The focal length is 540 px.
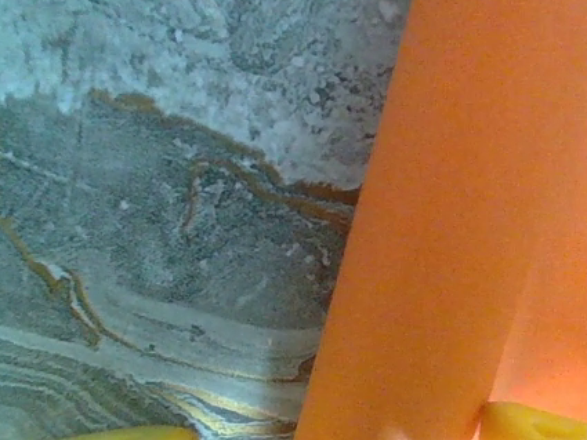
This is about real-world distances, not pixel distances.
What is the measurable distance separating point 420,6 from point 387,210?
0.085 ft

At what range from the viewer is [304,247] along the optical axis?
0.257ft

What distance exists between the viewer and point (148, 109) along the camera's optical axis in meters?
0.067

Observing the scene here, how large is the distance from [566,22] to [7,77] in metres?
0.069

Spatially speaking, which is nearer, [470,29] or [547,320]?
[470,29]

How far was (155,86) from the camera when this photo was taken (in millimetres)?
66

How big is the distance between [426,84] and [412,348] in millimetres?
38

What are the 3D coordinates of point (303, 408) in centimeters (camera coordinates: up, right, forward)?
(-3.2, 0.2, 9.0)

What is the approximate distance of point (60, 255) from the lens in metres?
0.072

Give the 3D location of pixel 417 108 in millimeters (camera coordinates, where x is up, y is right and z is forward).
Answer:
(14, 16, 68)

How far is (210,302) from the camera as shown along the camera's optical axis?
0.259 ft

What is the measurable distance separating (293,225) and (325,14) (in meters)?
0.028

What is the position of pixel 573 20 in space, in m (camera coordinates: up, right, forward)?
(0.026, 0.036, 0.069)

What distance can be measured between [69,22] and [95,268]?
3.1 centimetres

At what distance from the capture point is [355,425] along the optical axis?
0.272 feet

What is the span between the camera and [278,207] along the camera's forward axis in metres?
0.075

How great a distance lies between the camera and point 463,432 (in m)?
0.088

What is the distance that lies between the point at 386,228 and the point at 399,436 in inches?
1.37

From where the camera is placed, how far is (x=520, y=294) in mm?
84
